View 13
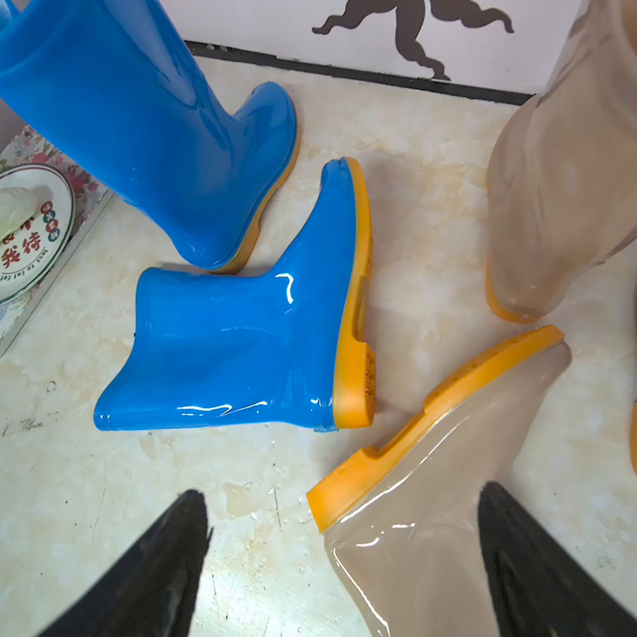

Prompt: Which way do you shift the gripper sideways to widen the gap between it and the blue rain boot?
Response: right

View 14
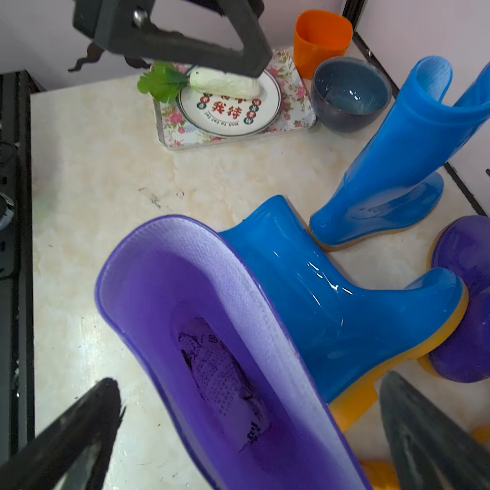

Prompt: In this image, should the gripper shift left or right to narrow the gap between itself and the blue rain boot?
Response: right

